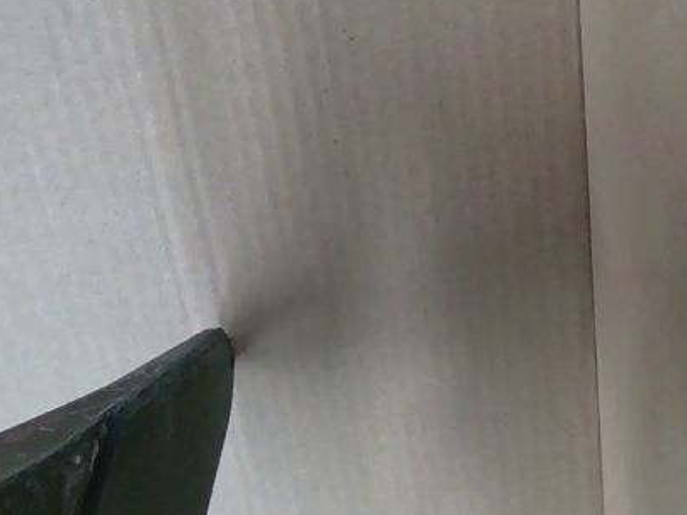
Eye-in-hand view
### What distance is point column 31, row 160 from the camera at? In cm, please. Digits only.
14.6

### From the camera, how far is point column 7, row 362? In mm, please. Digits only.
161

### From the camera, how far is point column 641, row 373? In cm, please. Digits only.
12.3

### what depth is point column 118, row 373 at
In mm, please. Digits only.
158

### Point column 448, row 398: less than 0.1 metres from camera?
No

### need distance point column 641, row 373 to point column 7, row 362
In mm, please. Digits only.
126

